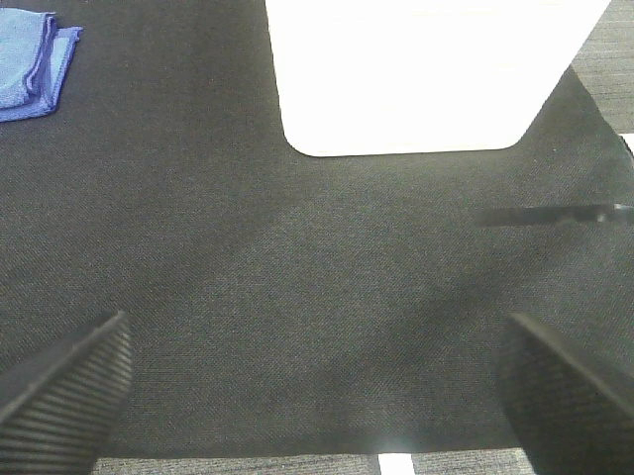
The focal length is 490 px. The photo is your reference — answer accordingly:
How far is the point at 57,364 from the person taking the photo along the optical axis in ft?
0.271

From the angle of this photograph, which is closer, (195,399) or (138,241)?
(195,399)

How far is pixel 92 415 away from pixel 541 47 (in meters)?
0.351

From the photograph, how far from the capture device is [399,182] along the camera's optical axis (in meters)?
0.430

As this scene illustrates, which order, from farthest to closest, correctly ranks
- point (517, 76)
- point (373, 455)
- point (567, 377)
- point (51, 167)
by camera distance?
1. point (51, 167)
2. point (517, 76)
3. point (373, 455)
4. point (567, 377)

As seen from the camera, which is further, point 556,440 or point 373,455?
point 373,455

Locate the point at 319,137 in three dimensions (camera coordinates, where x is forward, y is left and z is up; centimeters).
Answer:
(41.9, -0.2, 7.1)

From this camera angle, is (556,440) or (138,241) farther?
(138,241)

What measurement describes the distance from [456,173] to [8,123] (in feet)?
1.355

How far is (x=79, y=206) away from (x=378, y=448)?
29.9 cm

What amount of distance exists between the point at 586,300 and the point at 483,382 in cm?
10.5

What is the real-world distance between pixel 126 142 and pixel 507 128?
337 millimetres

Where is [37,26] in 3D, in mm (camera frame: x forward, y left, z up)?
(490, 274, 191)

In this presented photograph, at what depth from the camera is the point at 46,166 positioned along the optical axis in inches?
17.21

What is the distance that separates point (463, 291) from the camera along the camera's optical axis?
1.211 ft

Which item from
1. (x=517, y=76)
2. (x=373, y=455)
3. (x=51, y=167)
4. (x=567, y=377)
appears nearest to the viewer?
(x=567, y=377)

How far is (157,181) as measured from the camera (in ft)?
1.410

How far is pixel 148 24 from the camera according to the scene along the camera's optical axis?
1.845 feet

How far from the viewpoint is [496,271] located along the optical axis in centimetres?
37.9

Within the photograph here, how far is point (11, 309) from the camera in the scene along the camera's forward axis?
0.361 meters

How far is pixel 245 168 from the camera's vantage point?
44.0 cm

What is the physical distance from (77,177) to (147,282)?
0.128 metres

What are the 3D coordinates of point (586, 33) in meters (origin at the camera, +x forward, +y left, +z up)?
(0.330, -0.178, 0.124)
